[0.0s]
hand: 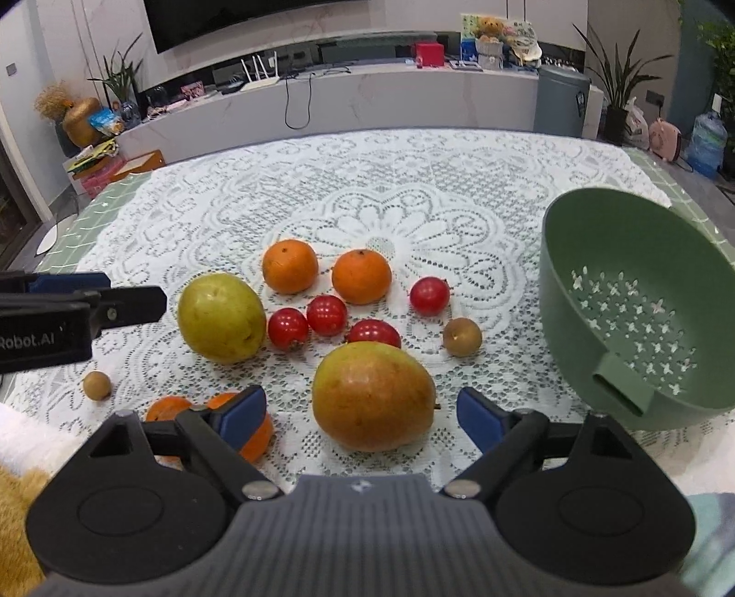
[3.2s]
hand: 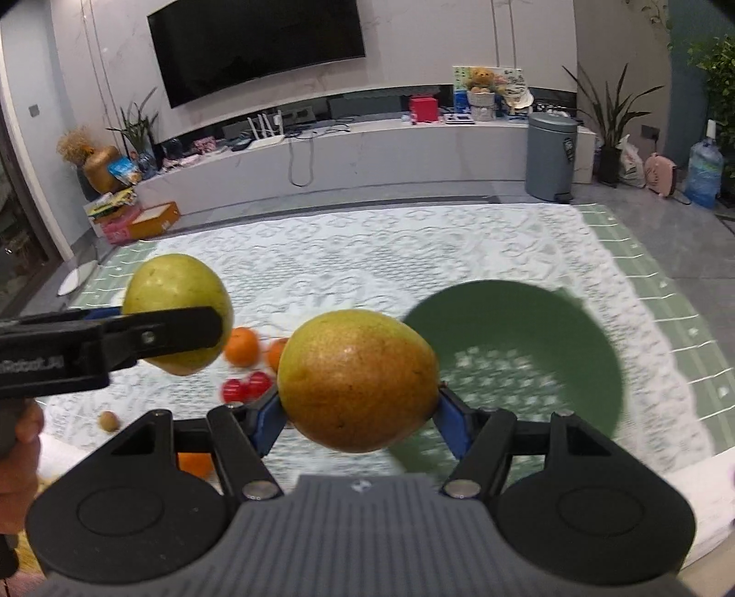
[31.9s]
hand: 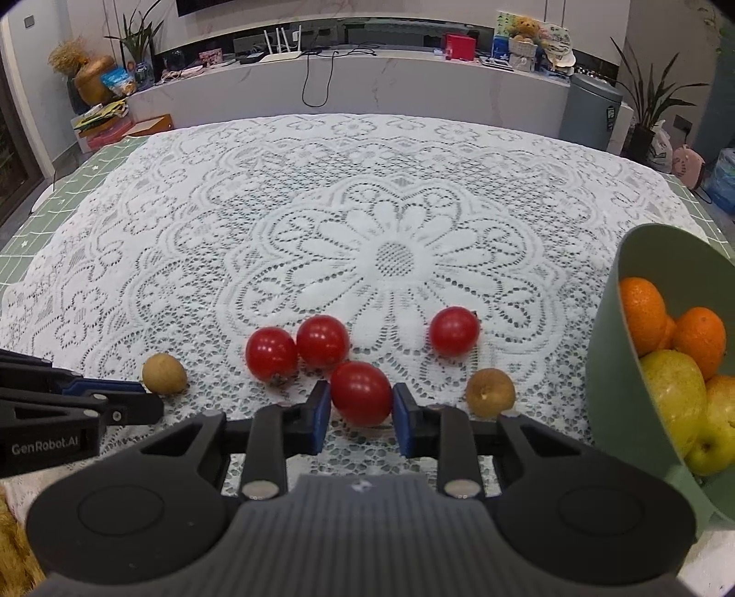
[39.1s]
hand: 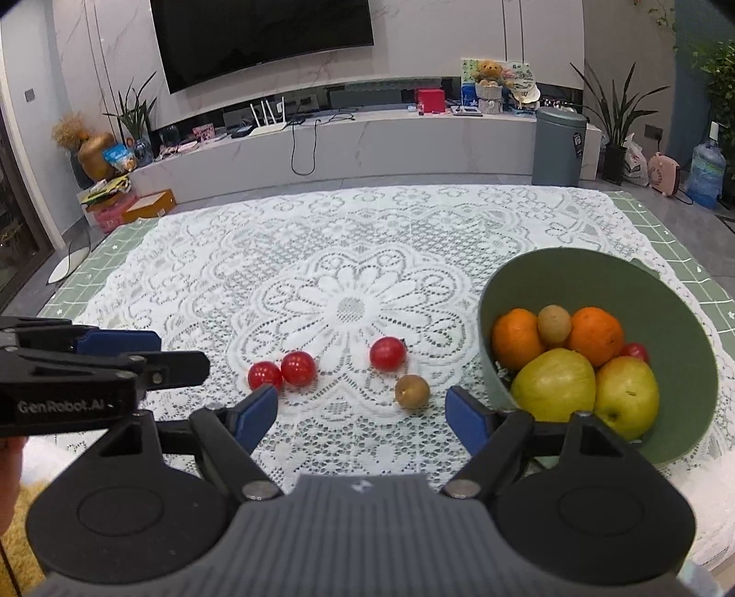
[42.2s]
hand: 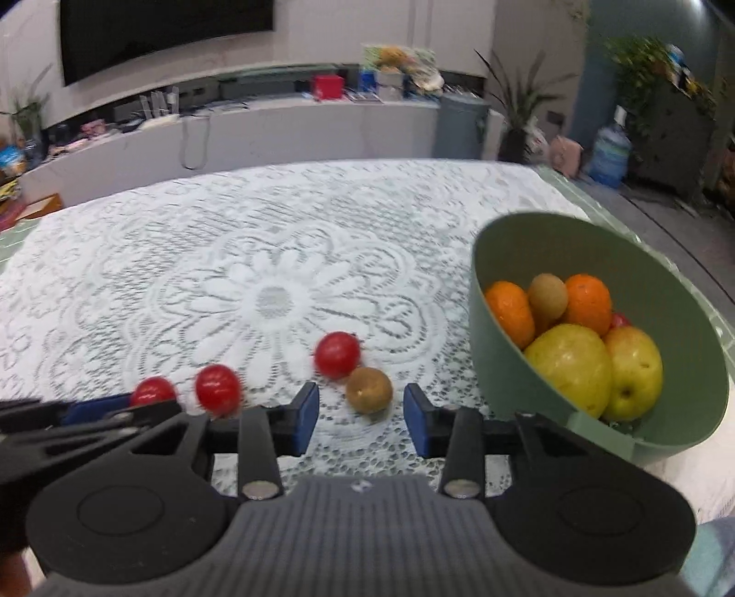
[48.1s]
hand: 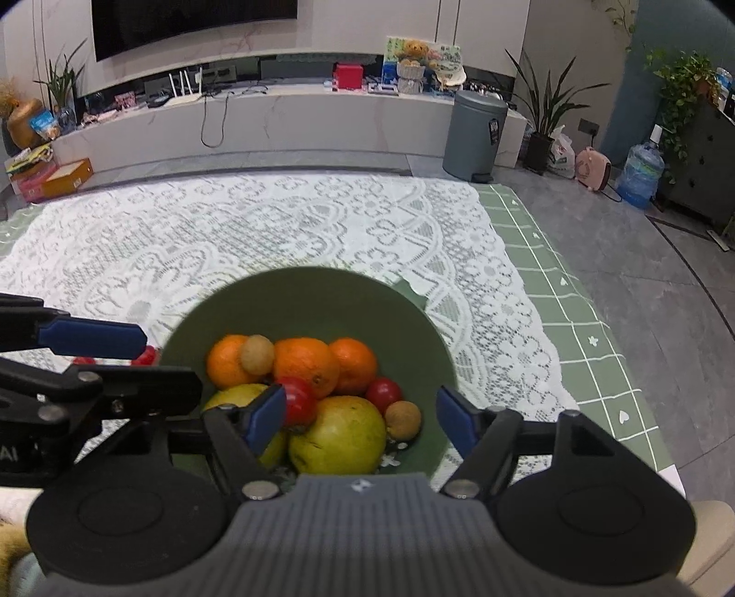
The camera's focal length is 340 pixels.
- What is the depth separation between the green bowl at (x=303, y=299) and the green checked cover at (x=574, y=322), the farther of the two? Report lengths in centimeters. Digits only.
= 8.2
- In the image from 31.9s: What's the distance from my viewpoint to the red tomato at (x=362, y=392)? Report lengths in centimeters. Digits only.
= 13.8
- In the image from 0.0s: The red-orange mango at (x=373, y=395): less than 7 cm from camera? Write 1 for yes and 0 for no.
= 0
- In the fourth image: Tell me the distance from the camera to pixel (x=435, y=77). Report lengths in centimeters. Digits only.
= 152.0
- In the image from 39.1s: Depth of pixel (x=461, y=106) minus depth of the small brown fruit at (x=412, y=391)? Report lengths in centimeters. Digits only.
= 131.7
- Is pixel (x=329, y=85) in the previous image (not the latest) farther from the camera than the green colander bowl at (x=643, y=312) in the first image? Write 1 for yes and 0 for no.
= 1
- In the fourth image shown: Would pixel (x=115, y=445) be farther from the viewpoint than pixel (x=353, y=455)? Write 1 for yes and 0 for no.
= 0
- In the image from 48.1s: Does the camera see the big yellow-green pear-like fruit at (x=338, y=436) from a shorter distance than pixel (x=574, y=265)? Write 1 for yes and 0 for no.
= 1
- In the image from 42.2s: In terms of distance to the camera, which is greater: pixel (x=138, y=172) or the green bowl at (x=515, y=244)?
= pixel (x=138, y=172)
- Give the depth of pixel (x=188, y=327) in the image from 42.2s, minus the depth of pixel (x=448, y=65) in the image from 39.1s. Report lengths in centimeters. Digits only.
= -121.5
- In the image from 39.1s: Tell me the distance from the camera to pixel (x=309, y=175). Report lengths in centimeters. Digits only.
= 171.7
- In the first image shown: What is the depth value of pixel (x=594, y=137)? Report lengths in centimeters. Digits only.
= 139.8
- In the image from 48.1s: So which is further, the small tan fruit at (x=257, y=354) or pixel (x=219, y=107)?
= pixel (x=219, y=107)
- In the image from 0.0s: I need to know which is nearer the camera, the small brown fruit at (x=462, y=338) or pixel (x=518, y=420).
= pixel (x=518, y=420)
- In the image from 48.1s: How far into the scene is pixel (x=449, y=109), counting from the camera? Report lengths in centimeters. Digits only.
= 144.2
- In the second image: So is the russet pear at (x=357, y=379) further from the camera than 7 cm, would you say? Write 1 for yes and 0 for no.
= 1
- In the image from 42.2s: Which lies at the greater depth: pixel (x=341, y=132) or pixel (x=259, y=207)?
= pixel (x=341, y=132)
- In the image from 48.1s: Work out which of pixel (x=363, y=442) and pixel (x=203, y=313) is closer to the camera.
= pixel (x=363, y=442)
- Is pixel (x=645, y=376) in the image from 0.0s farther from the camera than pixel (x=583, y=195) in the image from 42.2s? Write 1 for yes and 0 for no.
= 0
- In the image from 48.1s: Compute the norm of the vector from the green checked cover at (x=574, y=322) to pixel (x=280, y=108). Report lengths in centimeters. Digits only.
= 159.0
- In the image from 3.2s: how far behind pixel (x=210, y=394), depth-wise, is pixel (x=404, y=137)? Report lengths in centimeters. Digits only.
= 119.8
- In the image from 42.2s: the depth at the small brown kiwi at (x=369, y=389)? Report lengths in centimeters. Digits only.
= 18.8
